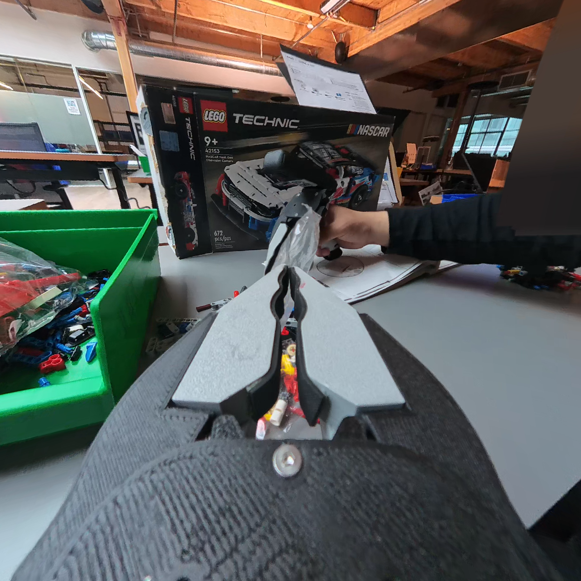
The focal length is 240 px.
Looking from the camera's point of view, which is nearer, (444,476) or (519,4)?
(444,476)

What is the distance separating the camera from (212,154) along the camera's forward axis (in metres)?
0.422

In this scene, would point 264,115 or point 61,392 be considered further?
point 264,115

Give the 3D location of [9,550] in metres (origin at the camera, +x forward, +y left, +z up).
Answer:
(0.121, 0.139, -0.129)

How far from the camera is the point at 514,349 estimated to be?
275 mm

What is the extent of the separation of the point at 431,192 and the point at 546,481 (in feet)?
12.279

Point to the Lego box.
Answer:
(267, 176)

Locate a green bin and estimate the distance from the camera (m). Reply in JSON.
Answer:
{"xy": [126, 283], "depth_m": 0.188}

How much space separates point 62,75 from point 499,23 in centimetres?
766.6

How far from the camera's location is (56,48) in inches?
179.22

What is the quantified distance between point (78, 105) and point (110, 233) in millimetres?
7151

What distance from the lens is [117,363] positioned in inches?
6.49

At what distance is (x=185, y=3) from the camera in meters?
4.557

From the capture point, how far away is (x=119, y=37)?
4389mm

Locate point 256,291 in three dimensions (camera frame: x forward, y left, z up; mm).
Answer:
(107, 15, -1)

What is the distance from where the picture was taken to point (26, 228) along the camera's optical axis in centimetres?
32.2

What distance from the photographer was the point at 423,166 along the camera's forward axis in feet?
15.984

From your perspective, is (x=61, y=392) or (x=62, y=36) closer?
(x=61, y=392)

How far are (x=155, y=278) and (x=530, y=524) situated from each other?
41.4 centimetres

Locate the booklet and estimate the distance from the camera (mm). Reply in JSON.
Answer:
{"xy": [377, 276], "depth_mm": 411}
